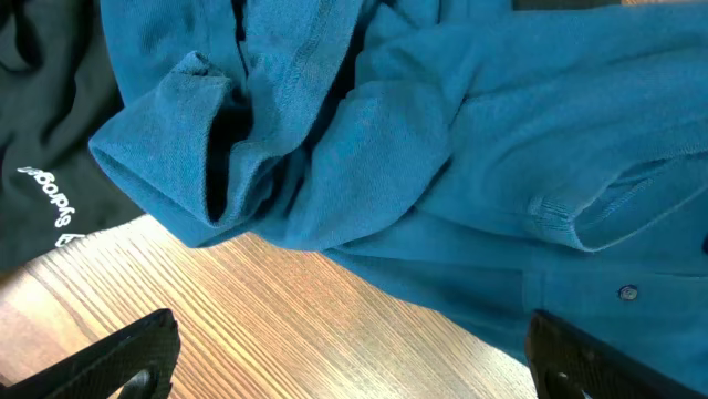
[request] gripper to the cloth at (456,142): go left or go right? Reply in plain English.
[reply] To reach the cloth at (456,142), the hand has to go right.
[request] Sideways move to line up with the small button at (627,292), please. Round it. Reply in plain English.
[reply] The off-center distance of the small button at (627,292) from the gripper centerline is 7 inches right.
[request] How far forward until the jaws are level with the small button at (627,292)? Round it. Reply in plain English.
[reply] In the pointing direction, the distance still to close between the jaws and the small button at (627,292) is 4 inches.
[request] please estimate depth for the cloth at (456,142)
Round it. Reply in plain English.
[reply] The camera is separated from the cloth at (456,142) by 9 inches.
